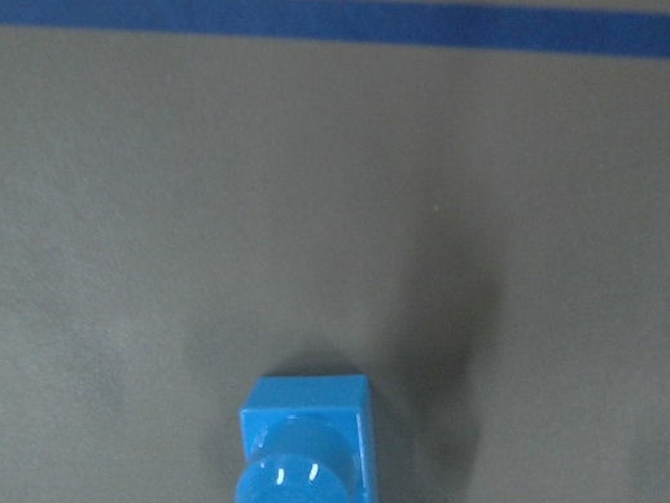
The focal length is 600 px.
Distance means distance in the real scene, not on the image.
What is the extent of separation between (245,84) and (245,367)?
0.083m

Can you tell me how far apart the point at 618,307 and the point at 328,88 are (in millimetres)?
99

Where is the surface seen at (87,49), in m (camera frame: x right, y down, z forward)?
(-0.068, -0.055, 0.164)

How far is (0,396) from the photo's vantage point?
196mm

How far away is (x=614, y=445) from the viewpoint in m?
0.176

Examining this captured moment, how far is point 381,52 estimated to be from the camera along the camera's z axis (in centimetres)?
15.6

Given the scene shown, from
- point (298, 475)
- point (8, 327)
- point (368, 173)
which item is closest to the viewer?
point (298, 475)

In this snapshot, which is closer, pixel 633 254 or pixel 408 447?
pixel 633 254

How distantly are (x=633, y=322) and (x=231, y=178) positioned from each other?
11.8 centimetres

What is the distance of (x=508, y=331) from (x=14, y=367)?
0.155 metres

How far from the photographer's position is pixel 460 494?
186 mm

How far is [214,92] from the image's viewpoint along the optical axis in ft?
0.539

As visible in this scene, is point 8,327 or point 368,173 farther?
point 8,327

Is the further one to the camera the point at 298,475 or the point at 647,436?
the point at 647,436

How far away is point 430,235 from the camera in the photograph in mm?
168

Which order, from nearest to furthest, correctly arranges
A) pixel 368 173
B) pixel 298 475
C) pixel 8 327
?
pixel 298 475 → pixel 368 173 → pixel 8 327

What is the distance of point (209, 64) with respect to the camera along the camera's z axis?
0.162 meters

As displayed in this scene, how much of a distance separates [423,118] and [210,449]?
12.1 centimetres

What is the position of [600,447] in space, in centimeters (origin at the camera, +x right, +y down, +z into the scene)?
(7.7, 5.7, 17.7)

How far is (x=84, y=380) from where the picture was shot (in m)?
0.190

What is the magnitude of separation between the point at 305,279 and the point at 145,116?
0.064 metres

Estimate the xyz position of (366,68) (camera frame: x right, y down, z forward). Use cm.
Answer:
(0.8, -4.8, 15.8)

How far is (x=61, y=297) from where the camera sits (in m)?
0.184
